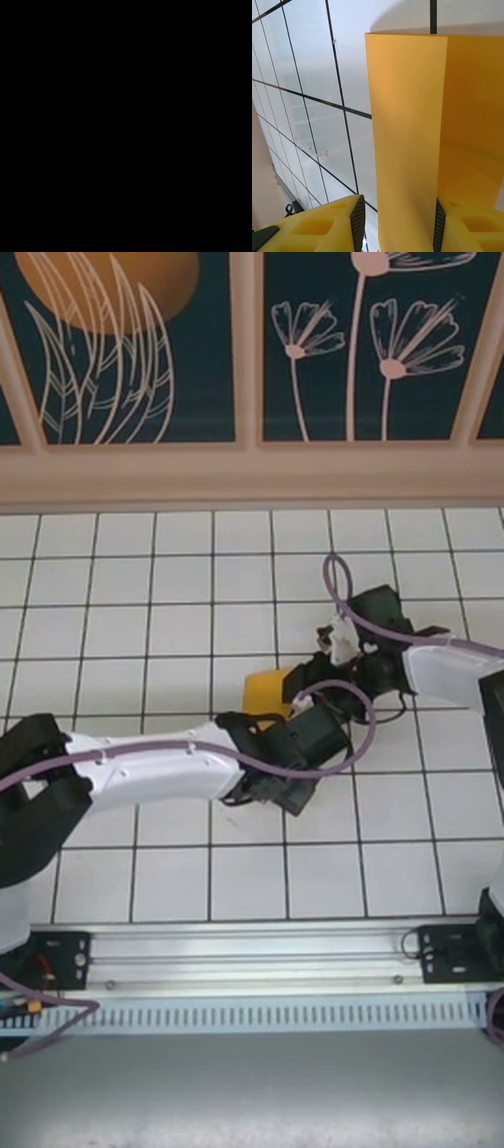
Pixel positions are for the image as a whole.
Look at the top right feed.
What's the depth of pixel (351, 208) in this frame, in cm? It's about 7.6 centimeters away.
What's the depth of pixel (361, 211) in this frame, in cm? It's about 9.1 centimeters away.
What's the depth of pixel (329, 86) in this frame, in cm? It's about 20.1 centimeters away.
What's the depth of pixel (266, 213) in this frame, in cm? It's about 74.7 centimeters away.
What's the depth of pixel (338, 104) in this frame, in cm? It's about 19.8 centimeters away.
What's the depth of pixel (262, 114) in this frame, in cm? It's about 54.5 centimeters away.
